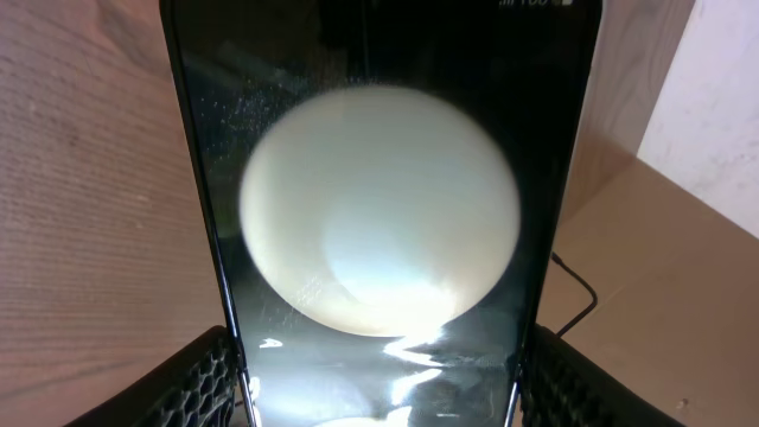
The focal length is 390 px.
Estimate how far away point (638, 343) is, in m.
0.712
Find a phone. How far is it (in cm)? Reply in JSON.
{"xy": [496, 55], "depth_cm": 6.4}
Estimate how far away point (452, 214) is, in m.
0.075
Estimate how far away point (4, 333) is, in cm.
17.8
